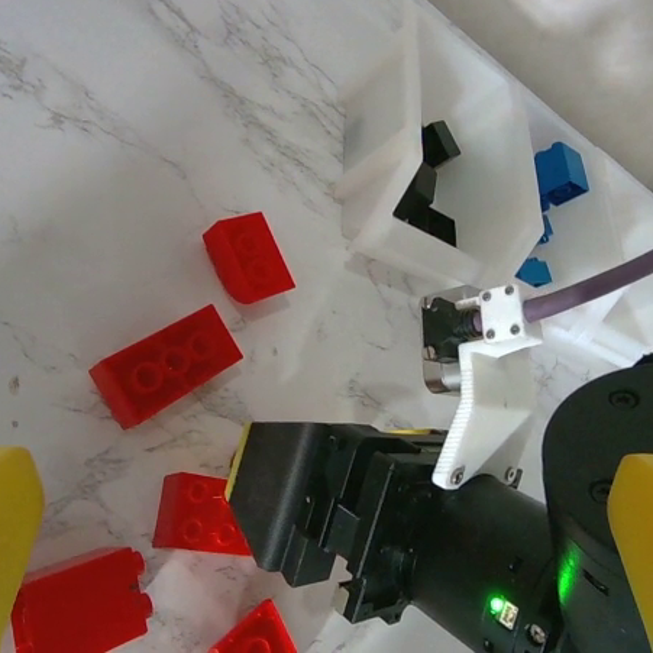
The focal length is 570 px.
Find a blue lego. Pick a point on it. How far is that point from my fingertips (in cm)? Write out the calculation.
Where the fingertips would meet: pixel (323, 479), depth ≈ 9.5 cm
Blue lego: pixel (559, 167), depth ≈ 47.5 cm
Forward = object depth − fingertip depth = 47.5 − 9.5 = 38.0 cm
Right of the fingertips ≈ 20.2 cm
Down from the fingertips ≈ -14.4 cm
Total distance = √(forward² + right² + down²) = √(38.0² + 20.2² + (-14.4)²) = 45.4 cm
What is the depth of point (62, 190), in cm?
27.8
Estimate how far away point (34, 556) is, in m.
0.222
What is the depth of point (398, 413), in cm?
36.9
